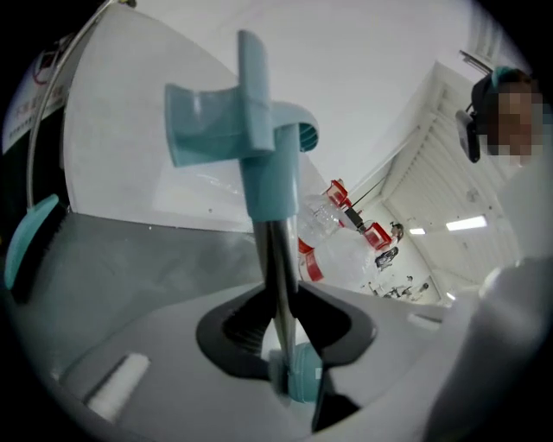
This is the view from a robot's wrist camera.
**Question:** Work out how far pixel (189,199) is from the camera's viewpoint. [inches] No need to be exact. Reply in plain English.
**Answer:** Roughly 16 in.

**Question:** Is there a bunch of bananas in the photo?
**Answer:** No, there are no bananas in view.

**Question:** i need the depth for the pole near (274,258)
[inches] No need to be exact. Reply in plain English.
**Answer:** I'd say 3 in.

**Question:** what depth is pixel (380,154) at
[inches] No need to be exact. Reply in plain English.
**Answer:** Estimated at 49 in.

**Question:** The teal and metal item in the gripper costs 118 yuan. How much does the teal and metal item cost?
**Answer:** It costs 118 yuan.

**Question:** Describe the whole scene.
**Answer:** A black gripper is around a shiny metal rod with teal plastic parts, above a grey surface. A brush with a teal top and dark bristles is on the left, and clear containers with red tops are in the background. Behind them is a room with a white ceiling and bright lights, and a person is at the right.

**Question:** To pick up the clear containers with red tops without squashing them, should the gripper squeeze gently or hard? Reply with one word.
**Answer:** Gently

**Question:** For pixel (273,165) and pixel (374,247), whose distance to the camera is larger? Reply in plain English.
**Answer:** Pixel (374,247) sits farther back.

